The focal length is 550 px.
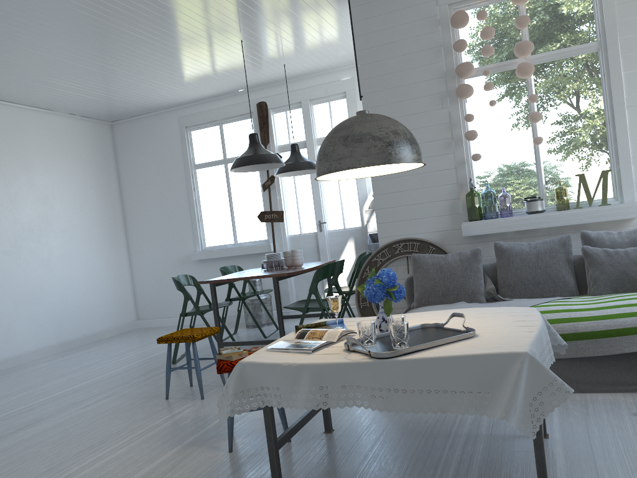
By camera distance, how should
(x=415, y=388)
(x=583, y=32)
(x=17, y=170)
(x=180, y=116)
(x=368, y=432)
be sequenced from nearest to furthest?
(x=415, y=388) < (x=368, y=432) < (x=583, y=32) < (x=17, y=170) < (x=180, y=116)

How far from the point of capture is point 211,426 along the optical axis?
4.00 metres

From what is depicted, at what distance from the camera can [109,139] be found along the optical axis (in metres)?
9.67

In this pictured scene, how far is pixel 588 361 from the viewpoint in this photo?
3733 millimetres

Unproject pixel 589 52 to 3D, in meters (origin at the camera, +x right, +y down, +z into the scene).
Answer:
(2.42, -1.75, 4.93)

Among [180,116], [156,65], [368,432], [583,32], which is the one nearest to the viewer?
[368,432]

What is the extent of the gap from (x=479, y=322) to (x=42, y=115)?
7793 millimetres

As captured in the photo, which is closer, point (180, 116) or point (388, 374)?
point (388, 374)

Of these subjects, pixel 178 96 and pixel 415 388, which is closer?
pixel 415 388

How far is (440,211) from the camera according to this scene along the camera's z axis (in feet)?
17.9

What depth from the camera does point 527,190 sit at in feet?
17.1

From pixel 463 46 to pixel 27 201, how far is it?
636 centimetres

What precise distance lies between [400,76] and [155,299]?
242 inches

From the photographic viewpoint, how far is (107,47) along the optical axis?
246 inches

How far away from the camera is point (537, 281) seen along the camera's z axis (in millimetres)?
4597

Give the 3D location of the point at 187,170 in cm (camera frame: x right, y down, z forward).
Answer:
(-219, -132, 922)

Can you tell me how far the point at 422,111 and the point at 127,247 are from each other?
6.35 meters

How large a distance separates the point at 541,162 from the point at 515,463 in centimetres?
318

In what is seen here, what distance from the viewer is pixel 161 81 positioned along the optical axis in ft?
25.4

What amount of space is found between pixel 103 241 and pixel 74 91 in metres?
2.60

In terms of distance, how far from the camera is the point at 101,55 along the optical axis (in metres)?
6.47

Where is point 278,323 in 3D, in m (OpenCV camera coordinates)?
(-0.41, 0.78, 5.74)

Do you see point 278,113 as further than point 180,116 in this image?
No
